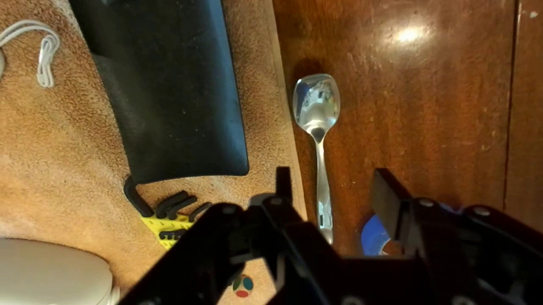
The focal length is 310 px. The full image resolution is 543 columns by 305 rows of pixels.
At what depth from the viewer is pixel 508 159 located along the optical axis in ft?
0.97

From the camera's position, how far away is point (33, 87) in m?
0.25

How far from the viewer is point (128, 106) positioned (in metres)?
0.24

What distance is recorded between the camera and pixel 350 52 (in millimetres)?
240

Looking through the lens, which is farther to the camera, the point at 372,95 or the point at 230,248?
the point at 372,95

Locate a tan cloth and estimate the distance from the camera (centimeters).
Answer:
[263,84], 25.1 centimeters

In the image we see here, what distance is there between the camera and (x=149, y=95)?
23.7 centimetres

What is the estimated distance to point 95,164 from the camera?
294 millimetres

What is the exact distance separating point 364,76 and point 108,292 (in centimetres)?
34.8

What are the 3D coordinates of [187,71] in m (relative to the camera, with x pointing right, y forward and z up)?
(-0.064, 0.230, 0.061)

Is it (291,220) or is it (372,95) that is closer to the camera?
(291,220)

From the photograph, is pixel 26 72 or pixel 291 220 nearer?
pixel 291 220

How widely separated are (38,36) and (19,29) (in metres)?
0.01

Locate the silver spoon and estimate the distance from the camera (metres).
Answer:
(322,169), 0.283 metres

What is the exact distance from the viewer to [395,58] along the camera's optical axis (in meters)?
0.24

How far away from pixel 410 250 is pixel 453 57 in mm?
191

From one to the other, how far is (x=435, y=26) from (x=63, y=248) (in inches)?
16.85

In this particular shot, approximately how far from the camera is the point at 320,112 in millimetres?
247

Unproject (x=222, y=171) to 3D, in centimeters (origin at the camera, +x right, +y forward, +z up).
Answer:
(-4.2, 25.2, -1.5)
